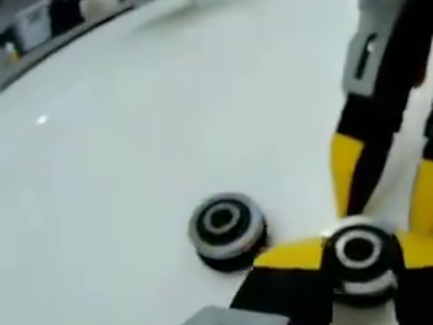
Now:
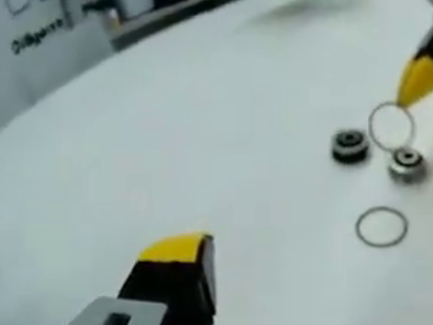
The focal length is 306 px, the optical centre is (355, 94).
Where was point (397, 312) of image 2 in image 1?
out of view
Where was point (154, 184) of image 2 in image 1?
out of view
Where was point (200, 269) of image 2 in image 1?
on the gripper
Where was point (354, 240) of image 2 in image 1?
out of view
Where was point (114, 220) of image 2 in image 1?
out of view
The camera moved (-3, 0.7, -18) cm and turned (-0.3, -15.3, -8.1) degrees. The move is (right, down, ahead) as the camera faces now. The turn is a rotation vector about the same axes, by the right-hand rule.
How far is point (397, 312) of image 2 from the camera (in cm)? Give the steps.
Same point in image 1: out of view, so can't triangulate
Estimated depth ~ 17.7 cm
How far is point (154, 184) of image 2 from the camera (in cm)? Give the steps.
Same point in image 1: out of view, so can't triangulate
Estimated depth ~ 30.3 cm
